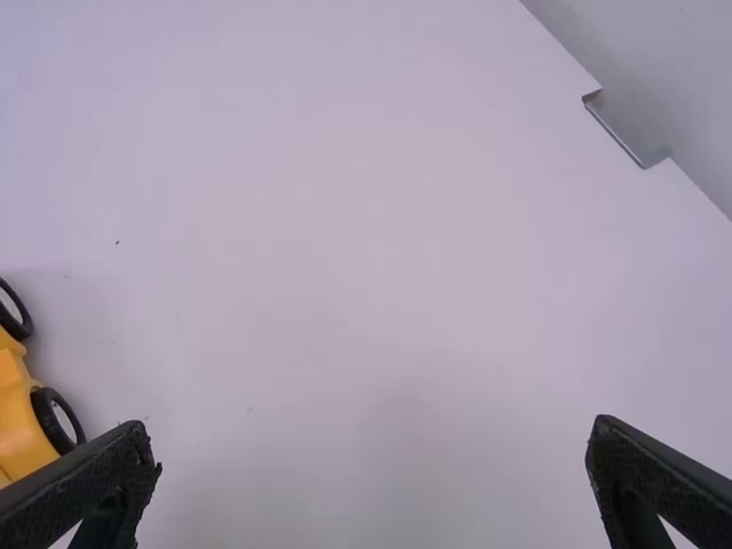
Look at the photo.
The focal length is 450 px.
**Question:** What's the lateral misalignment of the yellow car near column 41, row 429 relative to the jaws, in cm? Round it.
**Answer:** 10 left

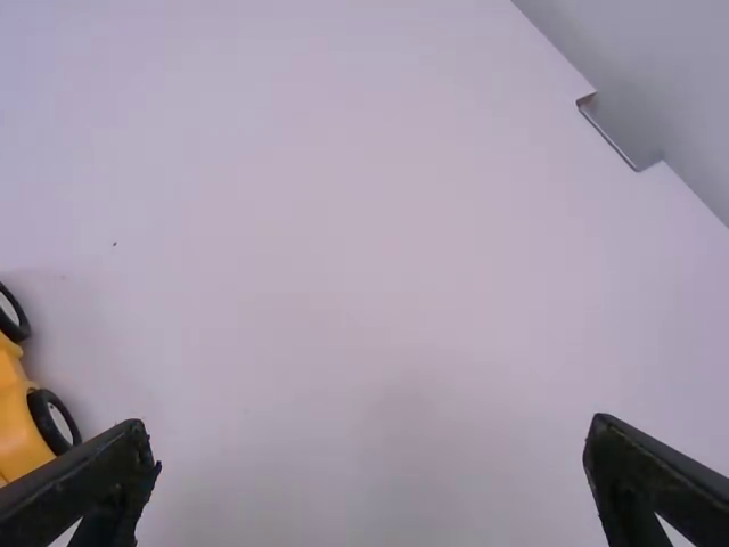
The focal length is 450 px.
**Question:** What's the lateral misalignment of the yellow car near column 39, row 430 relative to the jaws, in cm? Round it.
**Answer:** 10 left

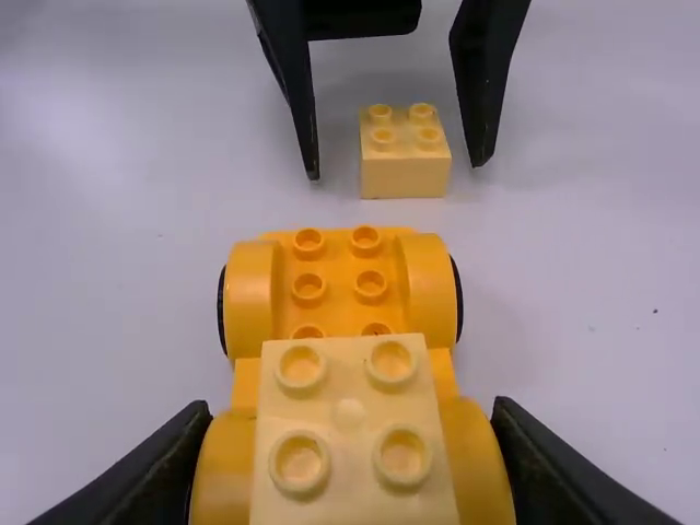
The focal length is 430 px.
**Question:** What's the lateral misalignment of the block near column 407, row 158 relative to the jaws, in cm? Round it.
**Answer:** 2 right

